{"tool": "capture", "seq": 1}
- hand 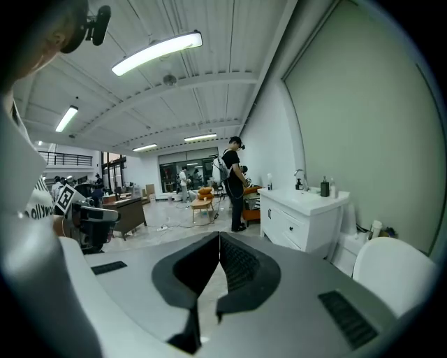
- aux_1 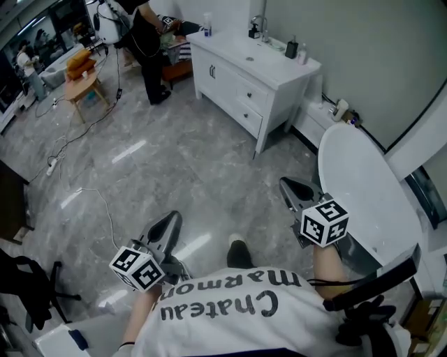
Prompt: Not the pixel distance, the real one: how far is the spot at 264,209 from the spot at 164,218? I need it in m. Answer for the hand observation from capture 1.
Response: ~2.69 m

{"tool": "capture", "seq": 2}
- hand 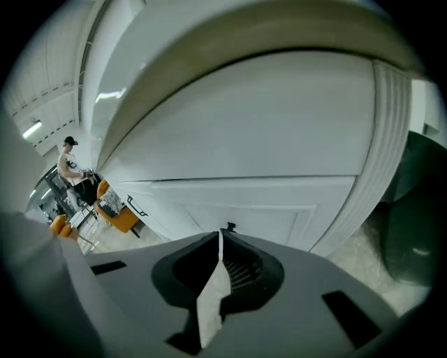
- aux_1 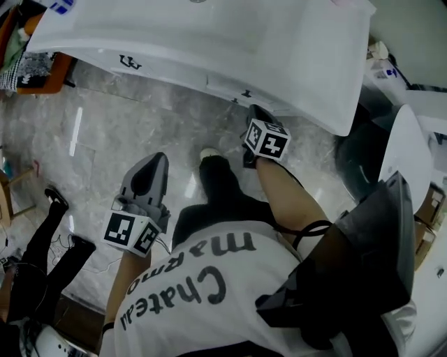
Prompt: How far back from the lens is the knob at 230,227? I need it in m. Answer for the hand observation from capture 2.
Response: ~0.16 m

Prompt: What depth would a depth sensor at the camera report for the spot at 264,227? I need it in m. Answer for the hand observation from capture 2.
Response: ~0.14 m

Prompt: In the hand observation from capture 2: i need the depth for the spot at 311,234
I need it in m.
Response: ~0.11 m

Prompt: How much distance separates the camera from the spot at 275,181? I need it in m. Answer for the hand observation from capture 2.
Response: ~0.08 m

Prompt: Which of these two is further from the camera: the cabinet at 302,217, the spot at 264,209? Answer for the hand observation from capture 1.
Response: the spot at 264,209

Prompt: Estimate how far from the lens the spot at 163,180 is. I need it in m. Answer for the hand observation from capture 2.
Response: ~0.15 m

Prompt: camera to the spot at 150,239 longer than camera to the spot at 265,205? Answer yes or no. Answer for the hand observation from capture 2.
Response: yes

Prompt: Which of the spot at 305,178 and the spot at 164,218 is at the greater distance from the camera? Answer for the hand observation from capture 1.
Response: the spot at 164,218

